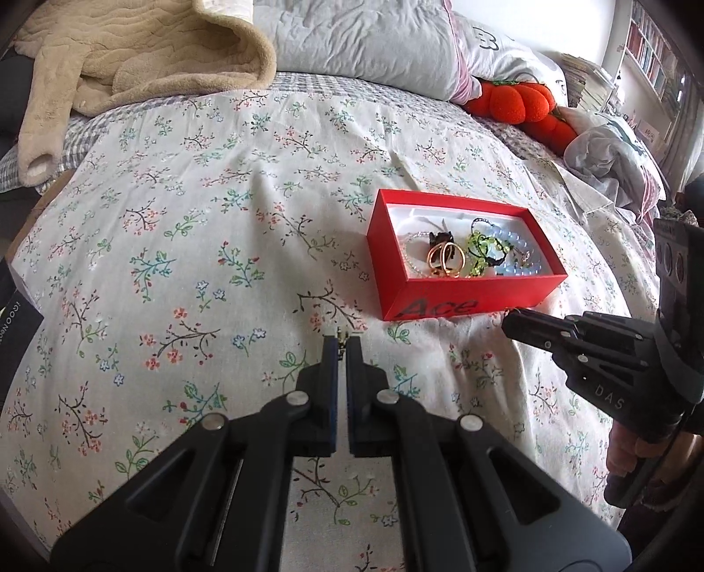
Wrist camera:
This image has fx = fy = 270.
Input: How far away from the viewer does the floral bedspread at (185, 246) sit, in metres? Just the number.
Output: 0.210
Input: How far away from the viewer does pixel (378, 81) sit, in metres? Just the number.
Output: 0.590
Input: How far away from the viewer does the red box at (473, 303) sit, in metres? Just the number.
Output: 0.199
